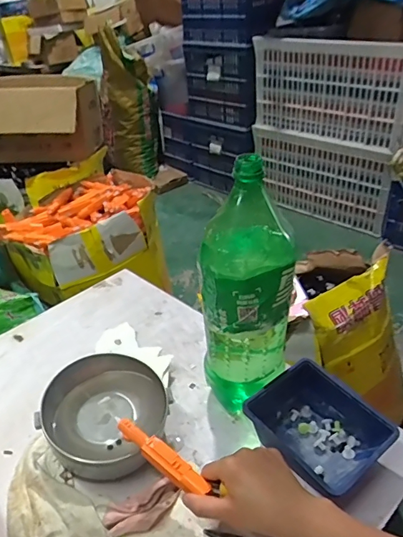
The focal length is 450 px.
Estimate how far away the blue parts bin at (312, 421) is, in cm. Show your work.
Edge pixels: (268, 383), (369, 470)
True span ~ 15.9 cm
Span in the image = sqrt((369 - 268)**2 + (470 - 383)**2) = 133 px
Distance = focal length * true span / span in the image = 450 * 15.9 / 133 = 53.8 cm
